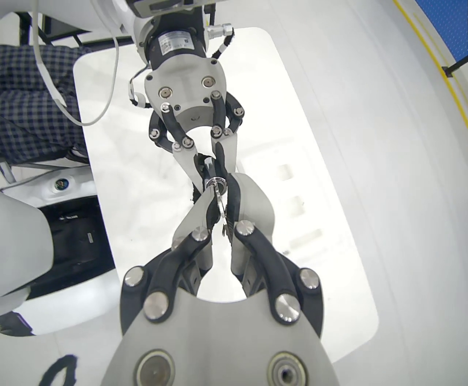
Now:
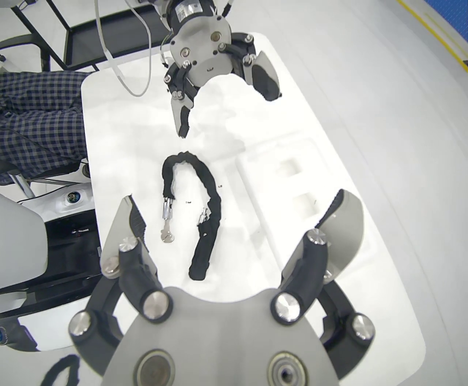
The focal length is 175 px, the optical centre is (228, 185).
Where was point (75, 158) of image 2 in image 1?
[65, 145]
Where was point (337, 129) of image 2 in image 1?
[320, 125]
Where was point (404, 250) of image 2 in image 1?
[365, 237]
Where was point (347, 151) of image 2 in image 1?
[327, 147]
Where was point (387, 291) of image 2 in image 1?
[351, 276]
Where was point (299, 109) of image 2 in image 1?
[295, 116]
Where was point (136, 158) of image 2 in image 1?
[139, 154]
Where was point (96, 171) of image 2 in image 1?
[97, 165]
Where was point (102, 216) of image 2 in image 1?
[107, 211]
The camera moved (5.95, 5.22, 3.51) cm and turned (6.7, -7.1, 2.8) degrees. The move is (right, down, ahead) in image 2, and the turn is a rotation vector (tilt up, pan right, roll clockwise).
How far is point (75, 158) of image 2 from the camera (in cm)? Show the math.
In image 1: (65, 145)
Lens distortion: too large to triangulate
Depth ≈ 56.7 cm
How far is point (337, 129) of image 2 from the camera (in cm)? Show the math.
In image 1: (320, 125)
Lens distortion: small
Without the rotation = (320, 125) rotated by (-6.7, 7.1, -2.8) degrees = (343, 138)
Parallax in y = 138 - 129 = 9 px, too small to triangulate
Depth ≈ 118.8 cm
